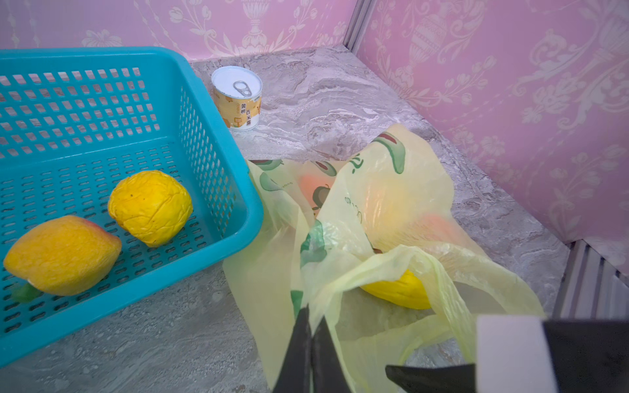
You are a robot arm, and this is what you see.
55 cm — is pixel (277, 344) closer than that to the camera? yes
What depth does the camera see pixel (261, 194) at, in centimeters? about 21 cm
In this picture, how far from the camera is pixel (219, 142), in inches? about 9 in
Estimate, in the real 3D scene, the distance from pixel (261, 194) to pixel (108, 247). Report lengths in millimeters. about 145 mm
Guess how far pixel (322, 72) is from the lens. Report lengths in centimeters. about 54 cm
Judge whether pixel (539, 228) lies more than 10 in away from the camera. yes
